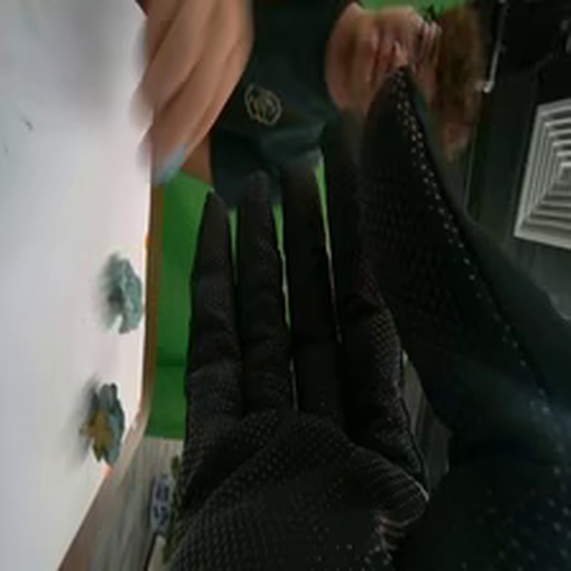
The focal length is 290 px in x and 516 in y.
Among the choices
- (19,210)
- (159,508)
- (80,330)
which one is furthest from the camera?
(159,508)

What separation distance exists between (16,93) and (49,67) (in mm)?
28

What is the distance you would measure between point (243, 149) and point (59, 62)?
0.616 m

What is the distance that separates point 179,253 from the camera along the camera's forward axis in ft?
4.166

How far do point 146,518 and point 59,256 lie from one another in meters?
2.599

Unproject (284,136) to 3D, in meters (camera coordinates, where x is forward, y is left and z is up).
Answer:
(0.773, 0.011, 0.223)

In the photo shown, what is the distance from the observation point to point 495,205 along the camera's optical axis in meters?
1.693

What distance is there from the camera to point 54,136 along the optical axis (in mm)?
200

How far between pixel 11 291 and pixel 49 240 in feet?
0.113

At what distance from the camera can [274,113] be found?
0.751 meters

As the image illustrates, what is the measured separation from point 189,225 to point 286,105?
67.6 cm

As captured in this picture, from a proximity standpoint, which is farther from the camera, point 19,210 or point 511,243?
point 511,243

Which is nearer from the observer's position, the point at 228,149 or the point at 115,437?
the point at 115,437

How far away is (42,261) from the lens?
198 millimetres

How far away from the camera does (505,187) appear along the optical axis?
1645mm

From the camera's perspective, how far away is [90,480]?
27.9 cm

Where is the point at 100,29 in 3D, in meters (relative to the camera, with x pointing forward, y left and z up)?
(0.240, 0.158, 0.121)

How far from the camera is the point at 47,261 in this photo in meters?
0.203

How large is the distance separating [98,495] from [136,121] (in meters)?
0.227

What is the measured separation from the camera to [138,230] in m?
0.344

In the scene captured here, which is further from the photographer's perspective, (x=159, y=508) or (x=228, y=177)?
(x=159, y=508)

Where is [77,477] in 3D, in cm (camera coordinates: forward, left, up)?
(25.8, 19.0, -9.9)

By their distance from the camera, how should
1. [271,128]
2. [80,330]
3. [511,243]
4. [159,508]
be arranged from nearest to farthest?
[80,330], [271,128], [511,243], [159,508]
